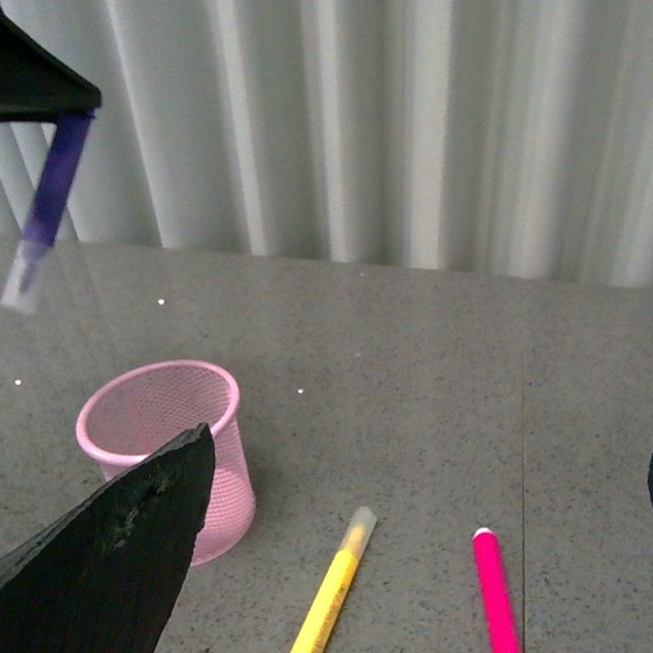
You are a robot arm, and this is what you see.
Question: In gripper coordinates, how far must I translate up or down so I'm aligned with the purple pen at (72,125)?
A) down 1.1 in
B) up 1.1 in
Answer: B) up 1.1 in

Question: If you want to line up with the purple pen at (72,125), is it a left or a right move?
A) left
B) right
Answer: A) left

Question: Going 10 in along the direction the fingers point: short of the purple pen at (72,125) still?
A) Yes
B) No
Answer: B) No

